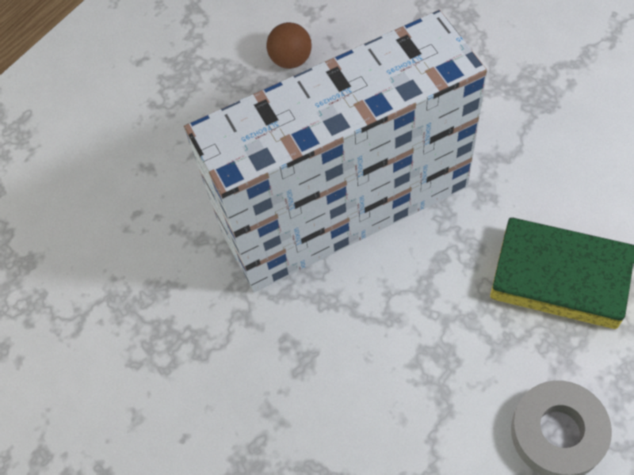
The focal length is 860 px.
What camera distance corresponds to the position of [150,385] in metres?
0.687

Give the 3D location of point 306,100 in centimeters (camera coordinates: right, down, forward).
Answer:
(-0.7, -9.6, 60.4)

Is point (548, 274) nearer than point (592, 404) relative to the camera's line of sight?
No

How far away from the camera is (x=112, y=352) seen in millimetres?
702

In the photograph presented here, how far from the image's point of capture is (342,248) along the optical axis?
730 millimetres

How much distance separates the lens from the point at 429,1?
33.43 inches

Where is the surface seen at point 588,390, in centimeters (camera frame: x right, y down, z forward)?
(20.2, 11.4, 64.1)

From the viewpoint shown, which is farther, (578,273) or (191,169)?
(191,169)

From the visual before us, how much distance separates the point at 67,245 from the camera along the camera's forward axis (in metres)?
0.751

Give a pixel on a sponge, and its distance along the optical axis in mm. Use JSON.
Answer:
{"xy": [564, 272], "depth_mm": 680}

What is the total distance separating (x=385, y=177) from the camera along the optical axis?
0.663 meters

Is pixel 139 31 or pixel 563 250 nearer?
pixel 563 250

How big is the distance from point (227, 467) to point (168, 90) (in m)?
0.364

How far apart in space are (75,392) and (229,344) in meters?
0.128

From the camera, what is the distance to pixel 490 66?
808 mm

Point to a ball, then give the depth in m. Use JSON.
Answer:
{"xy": [288, 45], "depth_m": 0.788}

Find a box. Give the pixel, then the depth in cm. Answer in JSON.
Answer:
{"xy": [341, 148], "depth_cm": 59.8}

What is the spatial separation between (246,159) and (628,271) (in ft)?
1.038

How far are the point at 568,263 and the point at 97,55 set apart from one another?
0.489 m

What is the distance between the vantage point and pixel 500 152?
2.507 feet
